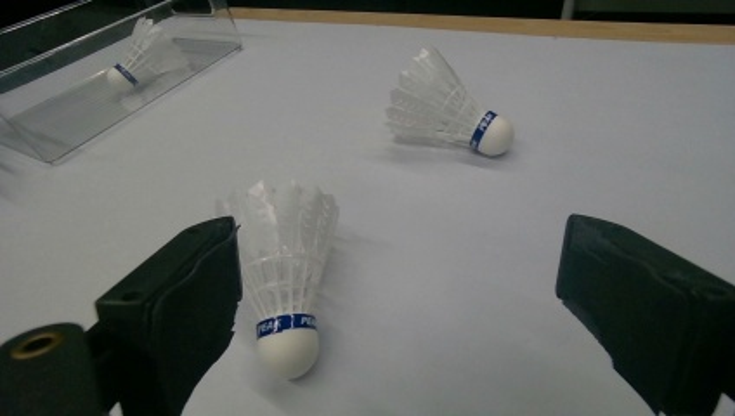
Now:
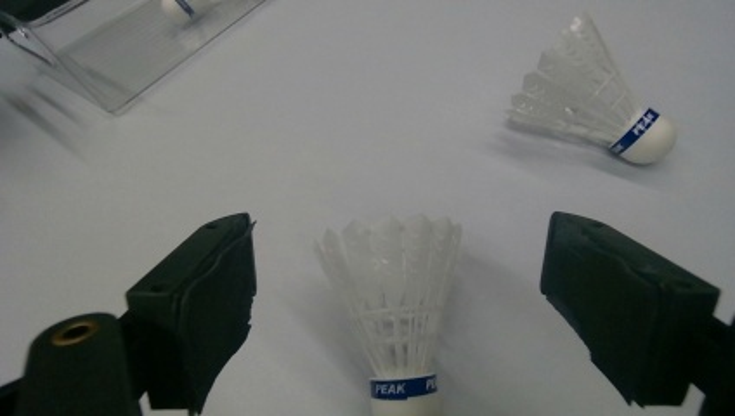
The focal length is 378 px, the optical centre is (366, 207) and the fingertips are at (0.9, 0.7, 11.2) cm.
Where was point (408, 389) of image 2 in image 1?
[283, 323]
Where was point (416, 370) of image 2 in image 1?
[294, 310]
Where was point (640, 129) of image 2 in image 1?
[484, 125]
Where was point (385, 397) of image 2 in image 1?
[265, 334]
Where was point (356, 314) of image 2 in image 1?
[243, 270]
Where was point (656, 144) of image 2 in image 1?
[498, 136]
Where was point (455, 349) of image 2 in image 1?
[340, 306]
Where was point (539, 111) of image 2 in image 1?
[409, 120]
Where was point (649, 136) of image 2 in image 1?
[491, 130]
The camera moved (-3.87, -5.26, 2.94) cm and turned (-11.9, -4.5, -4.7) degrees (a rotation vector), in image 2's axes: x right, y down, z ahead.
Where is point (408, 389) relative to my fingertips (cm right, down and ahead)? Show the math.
Same point in image 1: (283, 323)
Lens distortion: small
Corrected for the turn = (283, 323) rotated by (11.9, 4.5, 4.7) degrees = (311, 235)
Parallax in y = 235 - 389 = -154 px
Pixels from centre = 235 - 207 = 28 px
Depth = (focal length * move down - pixels from centre * move ahead) / parallax = (378 * (-5.26) - 28 * 2.94) / (-154) = (-1988.28 - 82.32) / (-154) = -2070.6 / (-154) = 13.4 cm
Right of the camera = (x - centre x) * depth / focal length = (408 - 366) * 13.4 / 378 = 1.5 cm
Down from the camera = (y - centre y) * depth / focal length = (389 - 207) * 13.4 / 378 = 6.5 cm
Offset = (right, down, depth) - fingertips = (1.5, 6.5, 13.4) - (0.9, 0.7, 11.2) = (0.6, 5.8, 2.2) cm
If I closed now, would that point be between the fingertips? no
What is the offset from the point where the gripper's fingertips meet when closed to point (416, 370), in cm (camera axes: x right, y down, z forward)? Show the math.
Same point in image 1: (294, 310)
Lens distortion: small
Corrected for the turn = (294, 310) rotated by (11.9, 4.5, 4.7) degrees = (322, 224)
Parallax in y = 224 - 370 = -146 px
Pixels from centre = 224 - 207 = 17 px
Depth = (focal length * move down - pixels from centre * move ahead) / parallax = (378 * (-5.26) - 17 * 2.94) / (-146) = (-1988.28 - 49.98) / (-146) = -2038.26 / (-146) = 14.0 cm
Right of the camera = (x - centre x) * depth / focal length = (416 - 366) * 14.0 / 378 = 1.9 cm
Down from the camera = (y - centre y) * depth / focal length = (370 - 207) * 14.0 / 378 = 6.0 cm
Offset = (right, down, depth) - fingertips = (1.9, 6.0, 14.0) - (0.9, 0.7, 11.2) = (1.0, 5.3, 2.8) cm
If I closed now, would that point be between the fingertips? no
